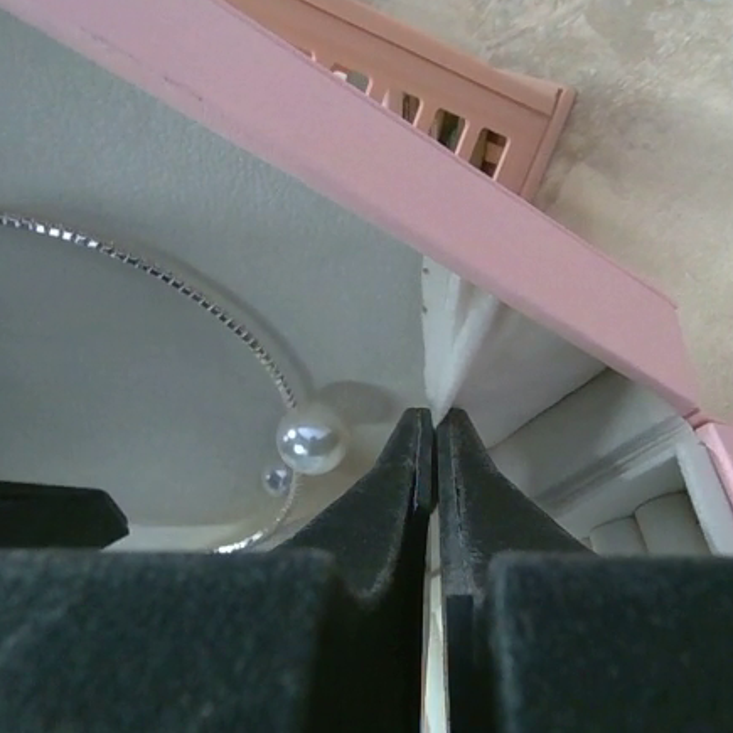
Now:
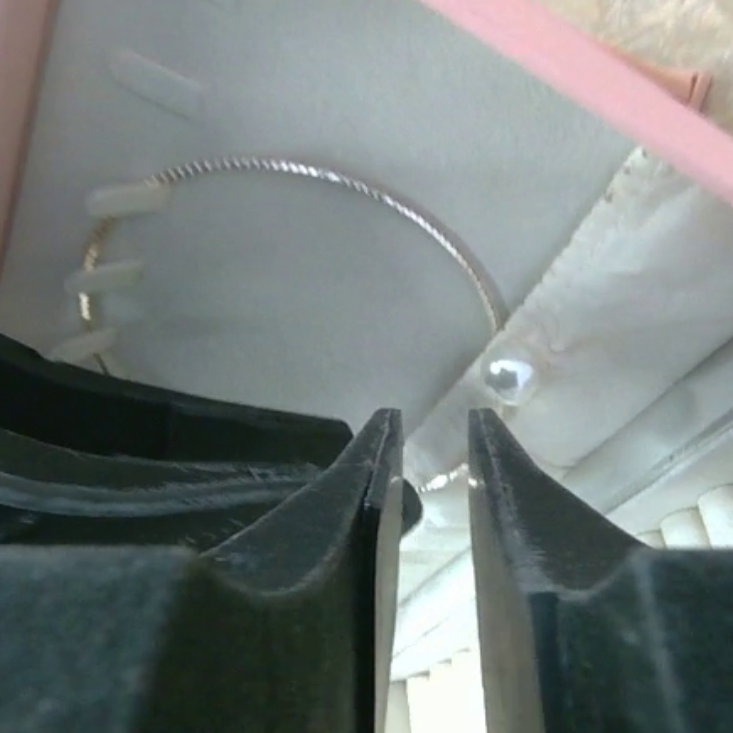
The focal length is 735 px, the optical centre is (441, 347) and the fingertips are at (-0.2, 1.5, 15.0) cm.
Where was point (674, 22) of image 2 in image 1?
[545, 30]
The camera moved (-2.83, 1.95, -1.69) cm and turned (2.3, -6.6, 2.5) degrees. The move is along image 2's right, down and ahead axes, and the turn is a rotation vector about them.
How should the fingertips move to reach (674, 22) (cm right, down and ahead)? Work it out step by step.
Same point in image 1: (545, 30)
Lens distortion: small
Without the rotation = (545, 30) rotated by (-2.3, 6.6, -2.5) degrees = (617, 52)
Shift in x = 617 - 674 = -57 px
Pixels from centre = 617 - 441 = 176 px
Depth = (focal length × move right - pixels from centre × move ahead) / shift = (735 × (-2.83) - 176 × (-1.69)) / (-57) = (-2080.05 - (-297.44)) / (-57) = -1782.61 / (-57) = 31.3 cm
Right of the camera ≈ 10.0 cm
Down from the camera ≈ -13.9 cm
Offset = (right, down, depth) - fingertips = (10.0, -13.9, 31.3) - (-0.2, 1.5, 15.0) = (10.2, -15.4, 16.3) cm
Would the fingertips close on that exact spot? no
